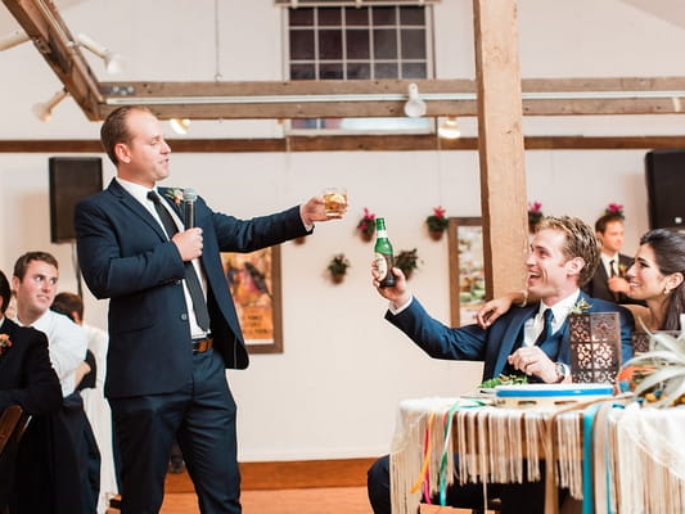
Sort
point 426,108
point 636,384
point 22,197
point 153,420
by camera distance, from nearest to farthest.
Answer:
point 636,384
point 153,420
point 426,108
point 22,197

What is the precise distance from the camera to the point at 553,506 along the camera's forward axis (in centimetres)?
210

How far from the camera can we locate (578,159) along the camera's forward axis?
29.0ft

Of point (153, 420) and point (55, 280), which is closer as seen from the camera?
point (153, 420)

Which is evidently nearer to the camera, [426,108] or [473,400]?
[473,400]

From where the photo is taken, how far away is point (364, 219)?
853cm

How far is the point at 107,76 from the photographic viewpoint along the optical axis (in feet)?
28.0

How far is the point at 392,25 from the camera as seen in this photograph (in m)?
8.85

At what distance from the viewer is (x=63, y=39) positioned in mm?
5745

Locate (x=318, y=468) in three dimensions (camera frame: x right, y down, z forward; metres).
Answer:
(-0.20, 1.77, 8.39)

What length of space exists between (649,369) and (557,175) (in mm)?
6866

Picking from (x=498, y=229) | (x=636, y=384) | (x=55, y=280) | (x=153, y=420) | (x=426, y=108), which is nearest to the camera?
(x=636, y=384)

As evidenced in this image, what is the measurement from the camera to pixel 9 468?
12.5 ft

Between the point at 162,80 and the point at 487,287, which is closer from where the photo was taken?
the point at 487,287

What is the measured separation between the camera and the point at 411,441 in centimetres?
219

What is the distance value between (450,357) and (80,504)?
1672mm

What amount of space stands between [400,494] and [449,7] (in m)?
7.16

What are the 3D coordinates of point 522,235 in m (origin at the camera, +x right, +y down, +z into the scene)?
(0.63, -0.07, 3.54)

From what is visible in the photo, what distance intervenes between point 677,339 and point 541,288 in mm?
947

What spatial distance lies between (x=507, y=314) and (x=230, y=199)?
5.57 m

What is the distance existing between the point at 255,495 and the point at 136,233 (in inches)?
206

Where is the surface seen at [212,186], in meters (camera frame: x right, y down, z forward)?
(-1.10, -0.60, 8.53)

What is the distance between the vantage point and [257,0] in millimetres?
8696
